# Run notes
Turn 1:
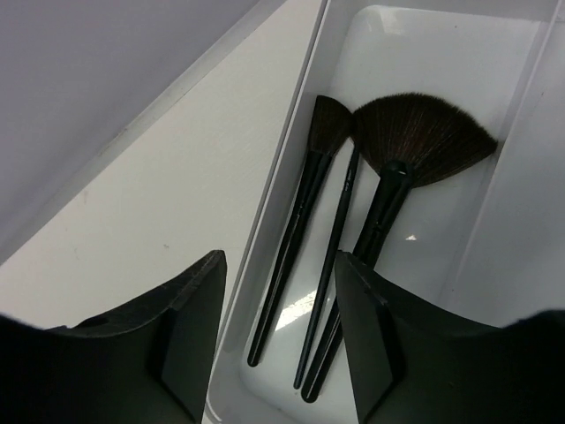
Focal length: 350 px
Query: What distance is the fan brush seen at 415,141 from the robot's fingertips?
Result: 4.0 inches
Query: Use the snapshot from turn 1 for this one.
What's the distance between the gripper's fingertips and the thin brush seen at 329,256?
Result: 2.6 inches
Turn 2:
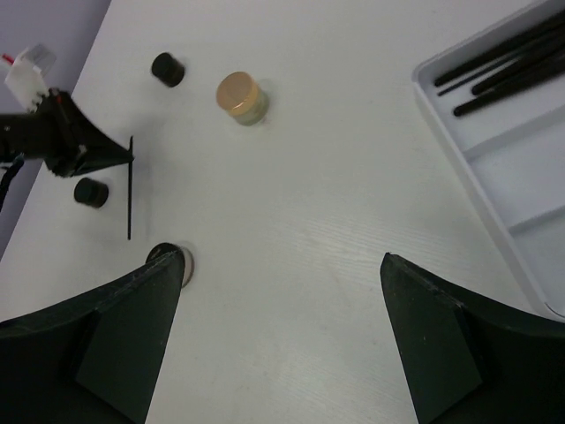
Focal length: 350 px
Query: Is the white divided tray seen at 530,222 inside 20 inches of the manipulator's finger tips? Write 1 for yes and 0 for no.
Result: 1
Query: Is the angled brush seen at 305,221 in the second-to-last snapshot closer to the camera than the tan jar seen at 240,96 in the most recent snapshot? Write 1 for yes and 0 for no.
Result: 1
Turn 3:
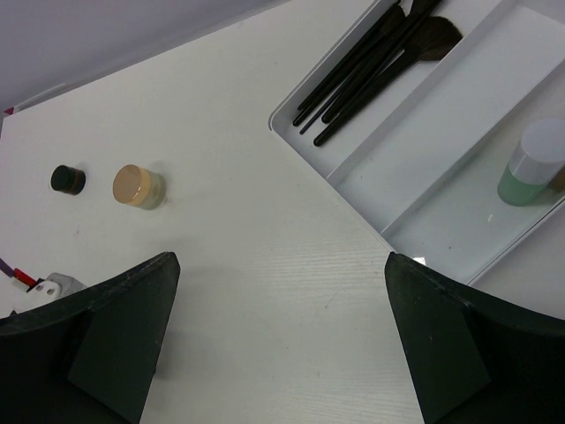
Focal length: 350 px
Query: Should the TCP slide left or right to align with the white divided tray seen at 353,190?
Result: right
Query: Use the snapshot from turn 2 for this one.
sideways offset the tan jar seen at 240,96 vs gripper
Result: 2.0 inches to the left
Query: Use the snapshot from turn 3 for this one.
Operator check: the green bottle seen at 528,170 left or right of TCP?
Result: right
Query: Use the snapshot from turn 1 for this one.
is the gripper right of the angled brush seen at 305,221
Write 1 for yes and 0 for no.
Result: 0
